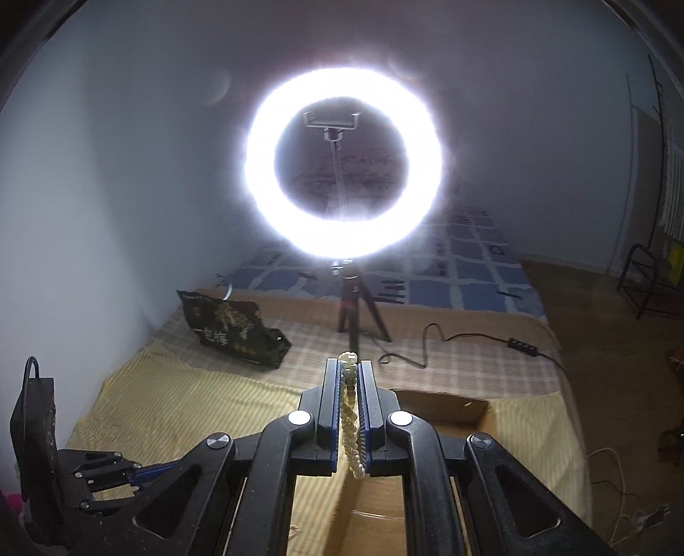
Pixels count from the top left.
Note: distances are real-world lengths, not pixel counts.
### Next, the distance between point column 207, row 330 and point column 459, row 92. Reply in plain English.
Straight-line distance, point column 207, row 330 to point column 459, row 92: 1.618 meters.

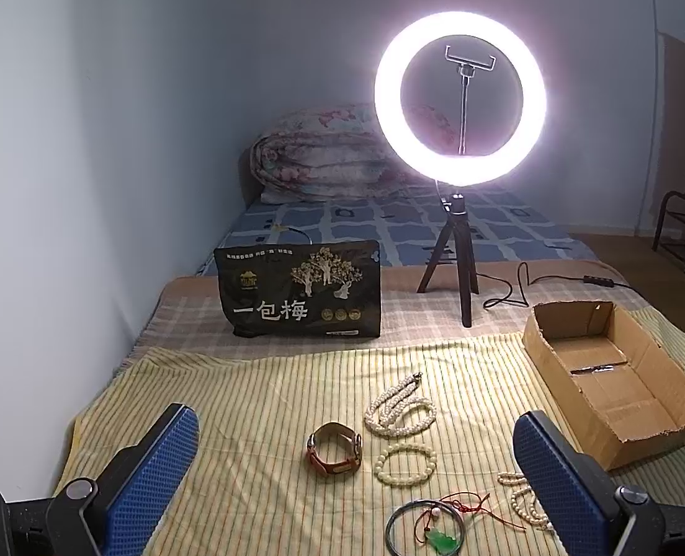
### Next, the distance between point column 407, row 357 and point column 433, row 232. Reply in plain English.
Straight-line distance, point column 407, row 357 to point column 433, row 232: 0.570 meters.

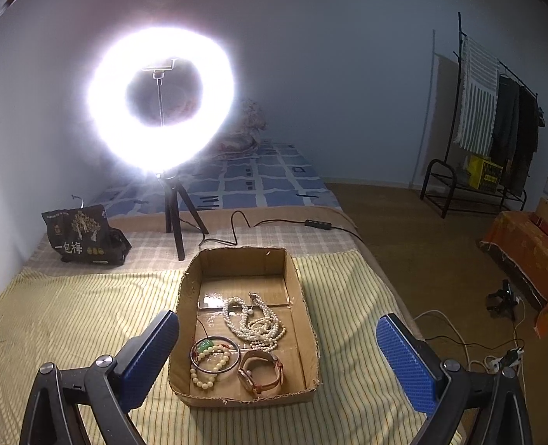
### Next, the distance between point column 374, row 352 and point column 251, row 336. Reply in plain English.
Straight-line distance, point column 374, row 352 to point column 251, row 336: 0.189 meters.

